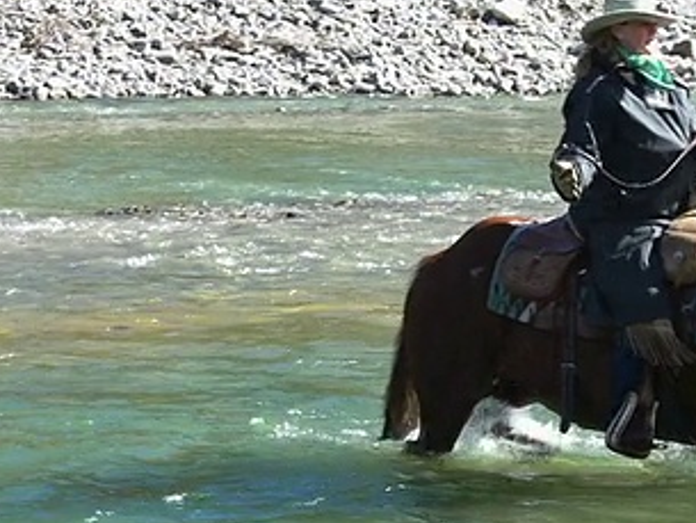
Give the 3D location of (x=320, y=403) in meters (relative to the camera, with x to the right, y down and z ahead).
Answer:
(-0.15, 0.75, 11.93)

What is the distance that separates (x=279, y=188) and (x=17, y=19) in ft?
39.3

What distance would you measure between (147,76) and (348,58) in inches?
117

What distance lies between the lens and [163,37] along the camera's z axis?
32.8 metres

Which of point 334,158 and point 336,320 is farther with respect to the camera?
point 334,158

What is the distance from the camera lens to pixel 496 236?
1035cm

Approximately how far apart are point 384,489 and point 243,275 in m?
6.60

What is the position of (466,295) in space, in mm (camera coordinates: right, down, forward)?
(544, 157, 10266)

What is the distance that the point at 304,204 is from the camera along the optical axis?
20.9 m

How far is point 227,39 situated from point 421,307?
2277 centimetres

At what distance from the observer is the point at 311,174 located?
907 inches

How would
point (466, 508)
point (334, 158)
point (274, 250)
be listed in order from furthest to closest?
1. point (334, 158)
2. point (274, 250)
3. point (466, 508)

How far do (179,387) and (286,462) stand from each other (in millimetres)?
1840

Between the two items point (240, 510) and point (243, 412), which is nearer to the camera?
point (240, 510)

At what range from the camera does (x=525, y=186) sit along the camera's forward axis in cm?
2164

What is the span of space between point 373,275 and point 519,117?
1180 cm

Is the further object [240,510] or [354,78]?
[354,78]

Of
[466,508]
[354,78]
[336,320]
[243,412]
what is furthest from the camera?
[354,78]

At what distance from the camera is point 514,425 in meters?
10.8

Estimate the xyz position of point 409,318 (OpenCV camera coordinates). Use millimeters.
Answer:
(288, 267, 10497)

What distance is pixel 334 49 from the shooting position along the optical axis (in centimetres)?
3260

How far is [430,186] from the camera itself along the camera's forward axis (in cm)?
2193

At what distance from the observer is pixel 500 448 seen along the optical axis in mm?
10756
